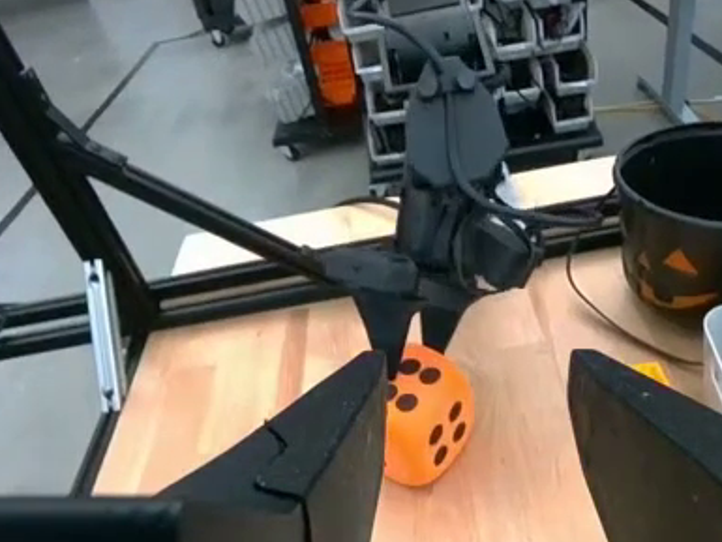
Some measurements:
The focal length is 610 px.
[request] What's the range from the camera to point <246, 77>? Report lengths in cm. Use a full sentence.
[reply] From where the picture was taken, point <246, 77> is about 371.2 centimetres away.
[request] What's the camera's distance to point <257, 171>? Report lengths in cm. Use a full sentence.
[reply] From the lens, point <257, 171> is about 270.2 centimetres away.
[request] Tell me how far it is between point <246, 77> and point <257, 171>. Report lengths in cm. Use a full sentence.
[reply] The segment joining point <246, 77> and point <257, 171> has a length of 126.9 centimetres.
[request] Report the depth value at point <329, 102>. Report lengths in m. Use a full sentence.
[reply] Point <329, 102> has a depth from the camera of 2.713 metres.
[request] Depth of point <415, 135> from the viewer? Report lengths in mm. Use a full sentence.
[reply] The distance from the camera to point <415, 135> is 388 millimetres.
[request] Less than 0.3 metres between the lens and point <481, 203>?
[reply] no
